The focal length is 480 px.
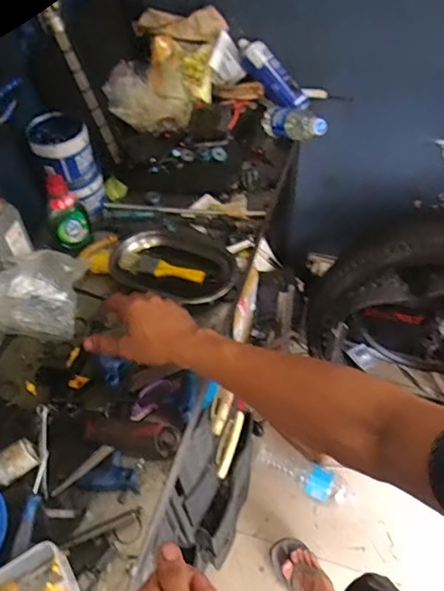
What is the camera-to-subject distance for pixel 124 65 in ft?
3.442

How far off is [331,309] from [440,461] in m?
1.129

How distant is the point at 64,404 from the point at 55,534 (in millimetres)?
165

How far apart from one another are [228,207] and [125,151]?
0.245 m

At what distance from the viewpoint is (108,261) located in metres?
0.832

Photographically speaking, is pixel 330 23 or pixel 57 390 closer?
pixel 57 390

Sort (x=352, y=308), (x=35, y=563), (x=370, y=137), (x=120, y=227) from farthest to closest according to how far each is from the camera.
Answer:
(x=352, y=308), (x=370, y=137), (x=120, y=227), (x=35, y=563)

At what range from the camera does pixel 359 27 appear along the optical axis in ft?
3.663

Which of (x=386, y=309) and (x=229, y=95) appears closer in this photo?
(x=229, y=95)

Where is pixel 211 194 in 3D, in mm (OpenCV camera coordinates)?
(-21, -210, 995)

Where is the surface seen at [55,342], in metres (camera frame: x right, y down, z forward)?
(-0.265, 0.074, 0.762)

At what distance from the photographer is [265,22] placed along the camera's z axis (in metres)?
1.282

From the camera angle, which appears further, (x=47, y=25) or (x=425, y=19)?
(x=425, y=19)

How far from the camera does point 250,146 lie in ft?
3.479

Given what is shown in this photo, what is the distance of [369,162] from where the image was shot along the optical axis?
1317 mm

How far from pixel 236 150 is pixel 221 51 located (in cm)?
25.7

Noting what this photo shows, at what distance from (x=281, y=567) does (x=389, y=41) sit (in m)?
1.321

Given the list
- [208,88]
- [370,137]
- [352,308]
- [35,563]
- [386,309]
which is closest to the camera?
[35,563]

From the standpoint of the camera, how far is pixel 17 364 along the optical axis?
2.410 feet

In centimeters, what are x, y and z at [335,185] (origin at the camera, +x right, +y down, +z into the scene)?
(32.7, -31.8, 139.3)

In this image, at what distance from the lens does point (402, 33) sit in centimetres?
106.7

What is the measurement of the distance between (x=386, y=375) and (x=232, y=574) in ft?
2.623

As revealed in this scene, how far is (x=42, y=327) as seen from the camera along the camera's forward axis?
2.491 feet
